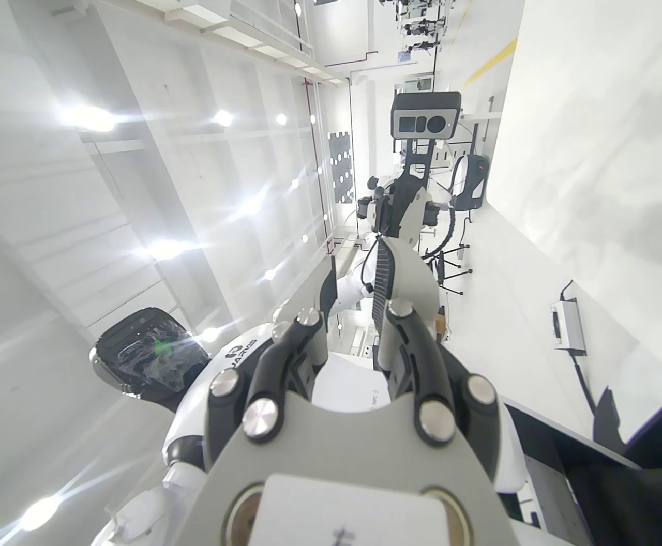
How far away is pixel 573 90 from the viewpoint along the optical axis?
1.061ft

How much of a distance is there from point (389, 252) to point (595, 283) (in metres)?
0.304

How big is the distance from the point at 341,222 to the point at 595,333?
6.369 m

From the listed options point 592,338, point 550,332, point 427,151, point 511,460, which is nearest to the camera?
point 427,151

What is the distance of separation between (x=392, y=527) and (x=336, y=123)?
285.06 inches

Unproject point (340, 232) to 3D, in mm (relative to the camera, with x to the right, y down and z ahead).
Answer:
(-324, -695, 7229)

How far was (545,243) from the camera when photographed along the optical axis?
0.364 m

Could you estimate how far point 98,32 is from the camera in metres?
2.612

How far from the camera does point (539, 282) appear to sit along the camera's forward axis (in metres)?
1.647

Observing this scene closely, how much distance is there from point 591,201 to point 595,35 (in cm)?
21.3

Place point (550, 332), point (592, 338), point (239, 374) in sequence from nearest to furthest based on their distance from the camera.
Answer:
point (239, 374) → point (592, 338) → point (550, 332)

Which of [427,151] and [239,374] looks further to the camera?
[427,151]

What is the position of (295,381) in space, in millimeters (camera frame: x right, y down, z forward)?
(-18, 40, 73)

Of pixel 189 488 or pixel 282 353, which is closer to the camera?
pixel 282 353

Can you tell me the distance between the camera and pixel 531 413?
0.456 meters

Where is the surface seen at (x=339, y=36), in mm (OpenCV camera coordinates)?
(-267, -5081, 5360)

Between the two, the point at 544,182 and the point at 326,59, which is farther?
the point at 326,59

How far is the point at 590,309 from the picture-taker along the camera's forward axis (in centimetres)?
115.0

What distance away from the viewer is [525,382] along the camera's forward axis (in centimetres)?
168.4

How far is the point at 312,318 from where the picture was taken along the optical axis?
87mm

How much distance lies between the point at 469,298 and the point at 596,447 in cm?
294.3

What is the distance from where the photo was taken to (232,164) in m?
4.126

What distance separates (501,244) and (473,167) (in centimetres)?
100.3
